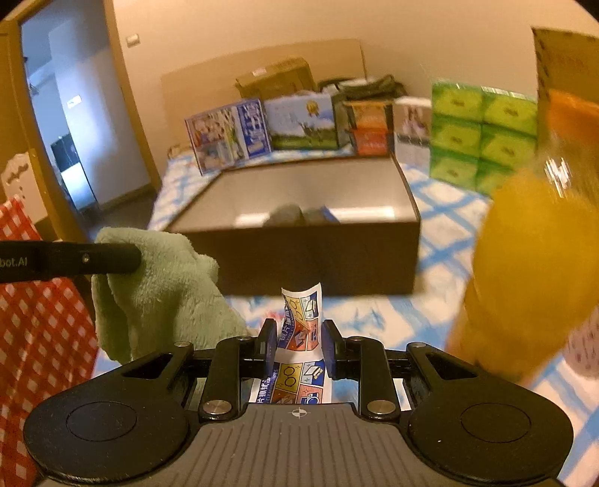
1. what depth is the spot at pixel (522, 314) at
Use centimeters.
Around 10.5 centimeters.
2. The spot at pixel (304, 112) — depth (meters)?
Around 0.866 meters.
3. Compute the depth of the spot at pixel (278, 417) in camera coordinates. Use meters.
Around 0.060 meters.
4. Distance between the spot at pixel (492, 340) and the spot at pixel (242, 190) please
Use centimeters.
Around 52.3 centimeters.
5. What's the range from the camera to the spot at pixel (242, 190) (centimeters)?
Around 55.9 centimeters.
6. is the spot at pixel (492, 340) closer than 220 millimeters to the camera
Yes.
